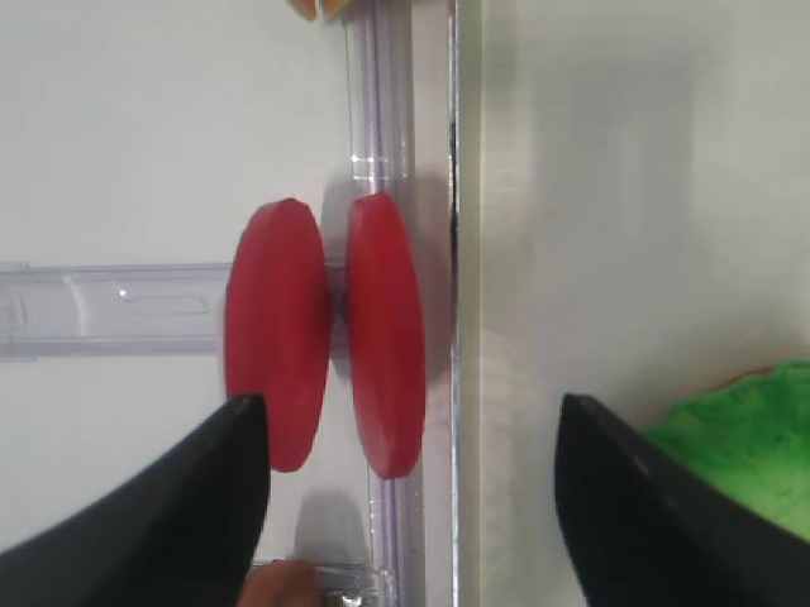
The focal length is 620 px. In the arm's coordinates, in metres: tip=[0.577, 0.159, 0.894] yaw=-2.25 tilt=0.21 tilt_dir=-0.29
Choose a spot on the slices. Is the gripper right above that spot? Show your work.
Slices: pixel (386, 331)
Where the gripper would land: (419, 367)
Offset right in the picture ≈ -0.008 m
Offset up in the picture ≈ 0.009 m
Picture right, in the arm's axes = (cos(yaw), sin(yaw)) = (cos(-2.25), sin(-2.25)) = (-0.628, -0.778)
Picture up, in the arm's axes = (-sin(yaw), cos(yaw)) = (0.778, -0.628)
Move = offset right * picture right + offset up * picture up = -0.008 * (-0.628, -0.778) + 0.009 * (0.778, -0.628) = (0.012, 0.001) m
Target = tip + move = (0.577, 0.159) + (0.012, 0.001) = (0.589, 0.160) m
Distance to move = sqrt(0.012^2 + 0.001^2) = 0.012 m
Lined up (within 0.02 m)? 0.012 < 0.02, so yes
